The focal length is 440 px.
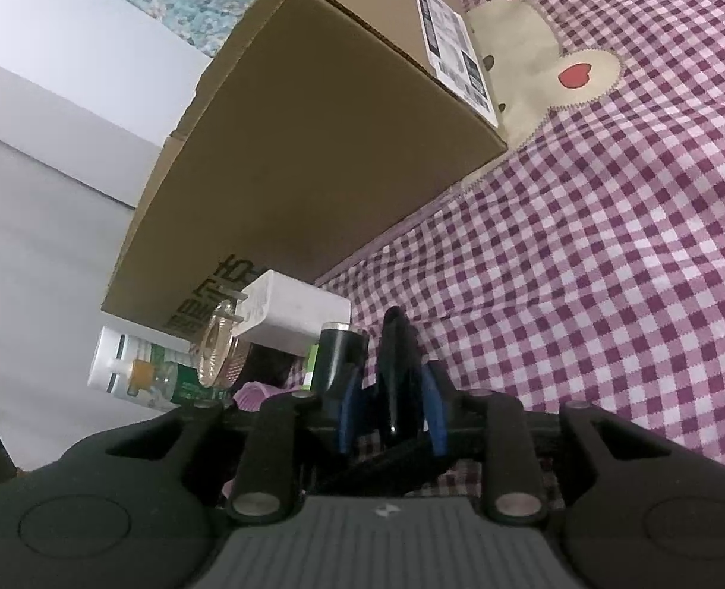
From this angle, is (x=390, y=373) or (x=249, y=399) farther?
(x=249, y=399)

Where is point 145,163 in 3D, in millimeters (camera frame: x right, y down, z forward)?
(-626, -366, 1115)

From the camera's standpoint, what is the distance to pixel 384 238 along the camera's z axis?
236mm

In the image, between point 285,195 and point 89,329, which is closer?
point 285,195

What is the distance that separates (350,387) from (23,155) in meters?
1.51

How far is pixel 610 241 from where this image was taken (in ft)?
0.42

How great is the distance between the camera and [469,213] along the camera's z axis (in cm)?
19.1

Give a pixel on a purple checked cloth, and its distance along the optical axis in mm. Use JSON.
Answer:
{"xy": [649, 263], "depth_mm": 115}

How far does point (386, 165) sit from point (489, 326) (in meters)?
0.09

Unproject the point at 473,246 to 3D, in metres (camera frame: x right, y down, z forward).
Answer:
(0.047, -0.020, 0.182)

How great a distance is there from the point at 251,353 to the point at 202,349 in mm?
46

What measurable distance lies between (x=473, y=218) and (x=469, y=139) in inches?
1.38

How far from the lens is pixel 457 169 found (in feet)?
0.64

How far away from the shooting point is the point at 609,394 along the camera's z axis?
11.4 centimetres

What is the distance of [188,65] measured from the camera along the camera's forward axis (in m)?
1.28

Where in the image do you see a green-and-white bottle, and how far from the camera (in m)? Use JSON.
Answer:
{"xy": [144, 373], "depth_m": 0.297}

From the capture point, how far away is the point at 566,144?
0.513 ft

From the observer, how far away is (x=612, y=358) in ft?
0.38
